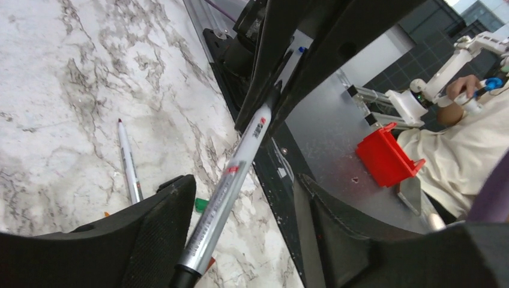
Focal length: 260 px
How much more must the gripper move forward for its fingers to be level with the silvery-grey pen located at (133, 183)?
Roughly 5.6 cm
Can you see if the silvery-grey pen located at (133, 183) is left of the fingertips?
Yes
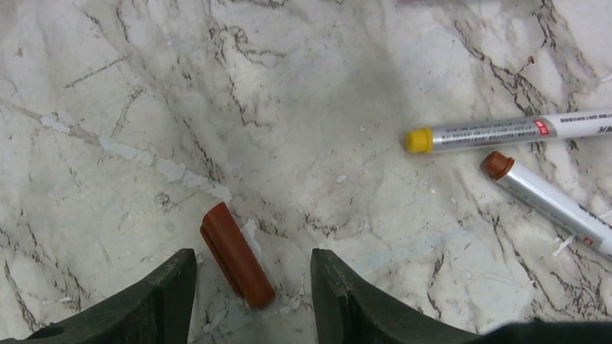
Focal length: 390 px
How much more must the gripper move forward for its fingers to be level with the red-brown cap located at (220, 232)?
Roughly 0.9 cm
Can you see if the pen located at (513, 176) is left of the fingertips?
No
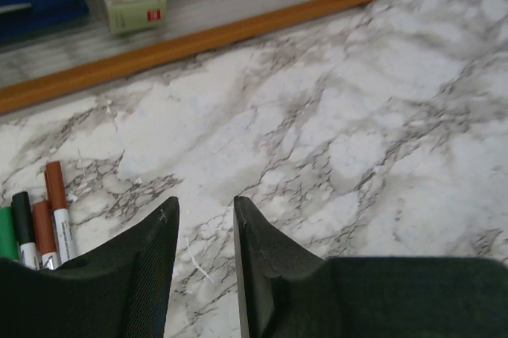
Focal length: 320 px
How much more must the gripper move forward for its fingers to be level with the red-brown cap located at (42, 219)?
Roughly 4.5 cm
Can you see if the pen located at (53, 174) is left of the fingertips?
Yes
